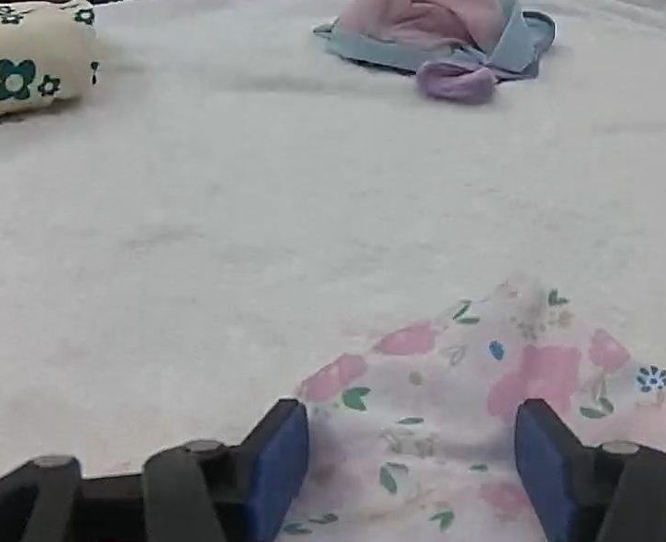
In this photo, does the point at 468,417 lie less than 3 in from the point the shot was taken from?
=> No
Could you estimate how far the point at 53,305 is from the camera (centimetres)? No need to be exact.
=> 23 cm
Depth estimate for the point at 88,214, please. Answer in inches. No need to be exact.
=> 11 in
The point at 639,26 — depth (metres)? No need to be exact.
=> 0.62 m
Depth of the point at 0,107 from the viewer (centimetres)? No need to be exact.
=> 34 cm
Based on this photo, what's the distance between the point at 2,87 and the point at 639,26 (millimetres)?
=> 588 mm
